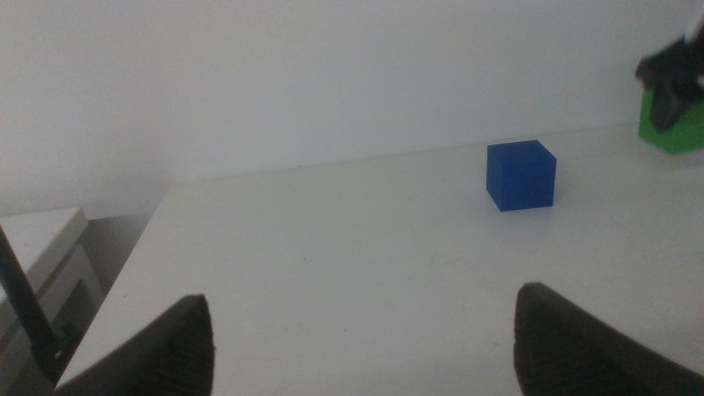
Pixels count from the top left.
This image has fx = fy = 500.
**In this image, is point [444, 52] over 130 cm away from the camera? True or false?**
false

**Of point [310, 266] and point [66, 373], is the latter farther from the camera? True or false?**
false

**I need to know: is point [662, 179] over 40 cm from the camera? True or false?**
true

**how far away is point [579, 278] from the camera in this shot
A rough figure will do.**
39 cm

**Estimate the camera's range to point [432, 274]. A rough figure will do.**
42 cm

